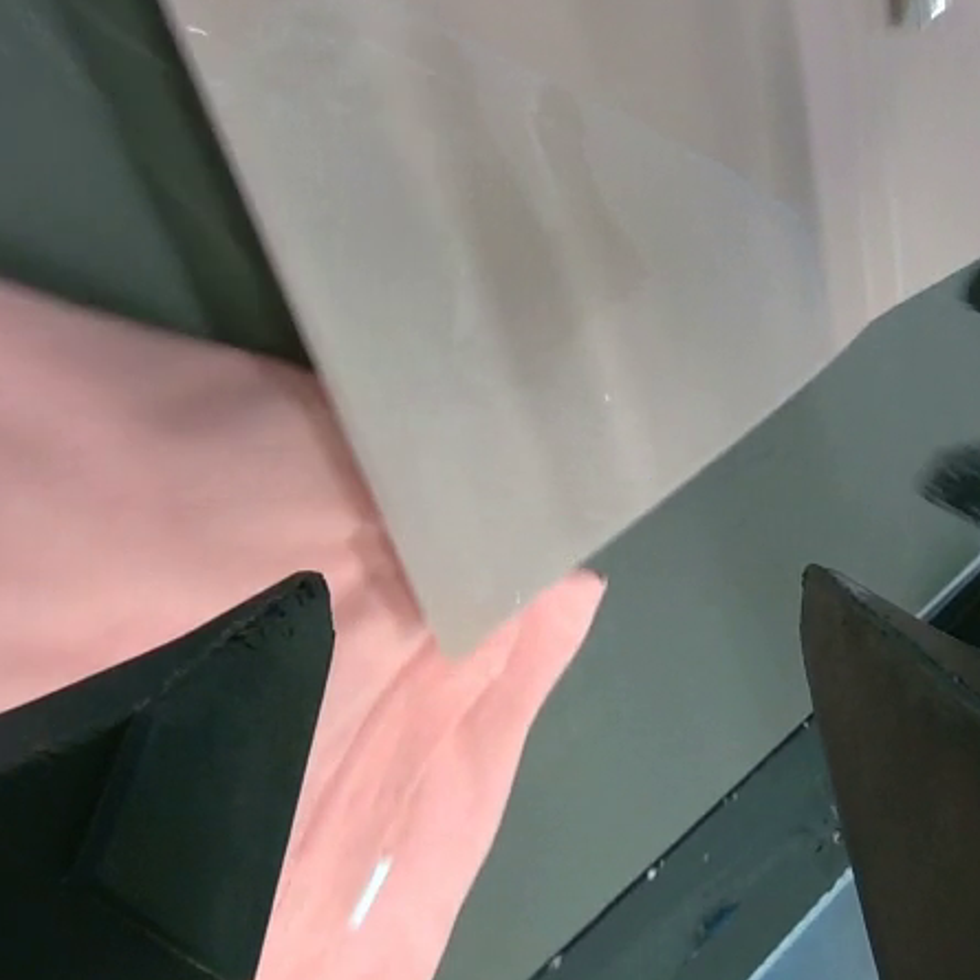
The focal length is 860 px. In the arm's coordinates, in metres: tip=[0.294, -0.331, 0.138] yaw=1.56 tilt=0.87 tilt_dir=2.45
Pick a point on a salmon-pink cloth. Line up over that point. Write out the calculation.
Salmon-pink cloth: pixel (73, 485)
Going straight down, the gripper lands at: (358, 491)
Offset right in the image ≈ -0.064 m
Offset up in the image ≈ 0.012 m
Image right, in the arm's axes = (cos(yaw), sin(yaw)) = (cos(1.56), sin(1.56)) = (0.011, 1.000)
Image up, in the arm's axes = (-sin(yaw), cos(yaw)) = (-1.000, 0.011)
Move = offset right × image right + offset up × image up = -0.064 × (0.011, 1.000) + 0.012 × (-1.000, 0.011) = (-0.013, -0.064) m
New position = tip + move = (0.294, -0.331) + (-0.013, -0.064) = (0.281, -0.395) m
Distance to move = √((-0.013)² + (-0.064)²) = 0.065 m
Lined up before moving (within 0.02 m)? 0.065 ≥ 0.02, so no
